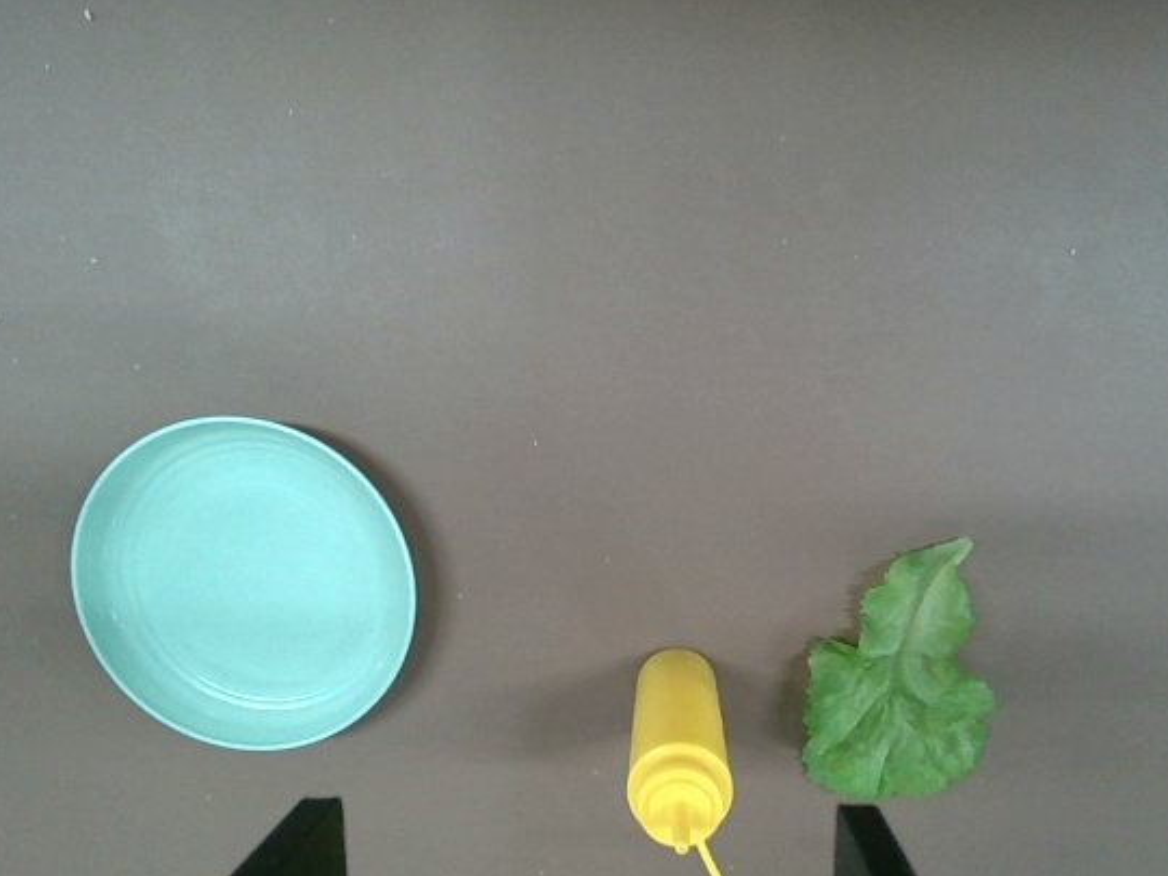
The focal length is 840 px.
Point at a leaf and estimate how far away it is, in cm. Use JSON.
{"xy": [894, 710], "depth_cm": 49.9}
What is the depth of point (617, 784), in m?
0.522
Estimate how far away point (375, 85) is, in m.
0.446
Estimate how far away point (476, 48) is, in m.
0.441
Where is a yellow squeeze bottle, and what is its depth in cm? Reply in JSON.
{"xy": [678, 773], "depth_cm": 36.4}
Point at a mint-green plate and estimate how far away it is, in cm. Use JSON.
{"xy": [245, 578], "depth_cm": 49.6}
